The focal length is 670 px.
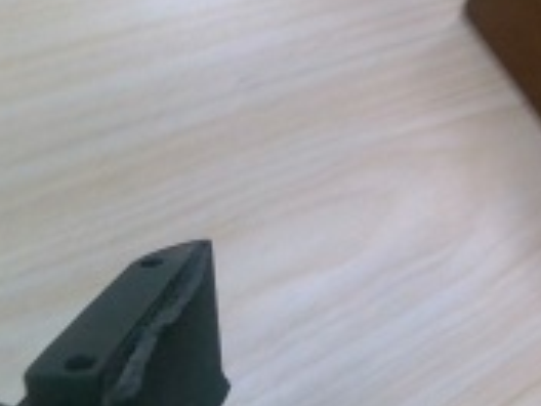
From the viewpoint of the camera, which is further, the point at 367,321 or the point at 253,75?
the point at 253,75

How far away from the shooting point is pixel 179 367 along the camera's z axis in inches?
3.21

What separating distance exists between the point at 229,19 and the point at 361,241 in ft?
0.268

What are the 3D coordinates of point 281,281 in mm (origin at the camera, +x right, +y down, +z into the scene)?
(3, 19, 164)

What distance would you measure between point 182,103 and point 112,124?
0.019 metres

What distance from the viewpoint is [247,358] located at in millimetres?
153

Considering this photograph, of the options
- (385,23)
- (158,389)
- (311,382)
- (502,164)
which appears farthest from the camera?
(385,23)

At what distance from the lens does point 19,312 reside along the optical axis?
158 millimetres

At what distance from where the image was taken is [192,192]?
0.175m

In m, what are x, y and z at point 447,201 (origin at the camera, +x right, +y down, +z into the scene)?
(0.048, 0.000, 0.178)

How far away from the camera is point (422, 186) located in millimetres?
180

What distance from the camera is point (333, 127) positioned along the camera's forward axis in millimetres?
188

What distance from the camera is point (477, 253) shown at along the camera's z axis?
0.170 meters

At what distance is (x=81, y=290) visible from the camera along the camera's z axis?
6.32 inches

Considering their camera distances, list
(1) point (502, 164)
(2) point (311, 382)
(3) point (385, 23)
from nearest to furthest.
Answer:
(2) point (311, 382) → (1) point (502, 164) → (3) point (385, 23)

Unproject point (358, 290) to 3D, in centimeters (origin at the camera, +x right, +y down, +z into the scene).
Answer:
(2.2, 2.2, 16.3)

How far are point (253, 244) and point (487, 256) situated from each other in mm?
61

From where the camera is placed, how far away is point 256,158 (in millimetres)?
182

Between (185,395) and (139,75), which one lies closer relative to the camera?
(185,395)

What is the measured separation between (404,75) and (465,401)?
9.9 cm

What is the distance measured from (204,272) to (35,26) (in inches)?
5.35

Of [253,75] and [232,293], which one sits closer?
[232,293]

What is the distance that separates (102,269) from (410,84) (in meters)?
0.101
